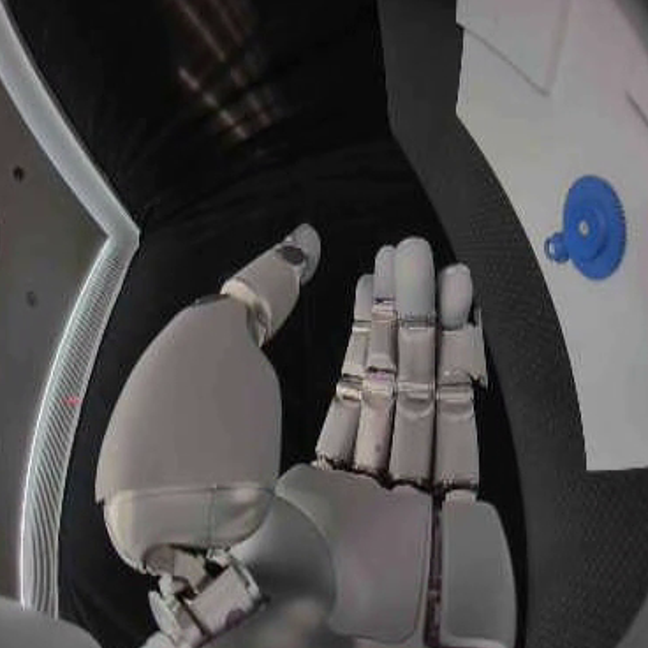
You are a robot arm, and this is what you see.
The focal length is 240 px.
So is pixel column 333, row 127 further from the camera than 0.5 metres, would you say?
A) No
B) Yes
B)
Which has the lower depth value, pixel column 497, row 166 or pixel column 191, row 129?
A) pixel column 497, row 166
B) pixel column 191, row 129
A)
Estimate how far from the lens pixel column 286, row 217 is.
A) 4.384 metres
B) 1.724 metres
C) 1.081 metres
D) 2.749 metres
C)
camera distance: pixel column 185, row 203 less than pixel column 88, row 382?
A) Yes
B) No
B)
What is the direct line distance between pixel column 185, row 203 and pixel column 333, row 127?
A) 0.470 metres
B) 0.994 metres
B)
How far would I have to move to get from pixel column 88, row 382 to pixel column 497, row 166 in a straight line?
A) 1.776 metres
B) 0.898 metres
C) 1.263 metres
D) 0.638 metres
A)
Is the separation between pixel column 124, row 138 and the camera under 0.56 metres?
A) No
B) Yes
A)
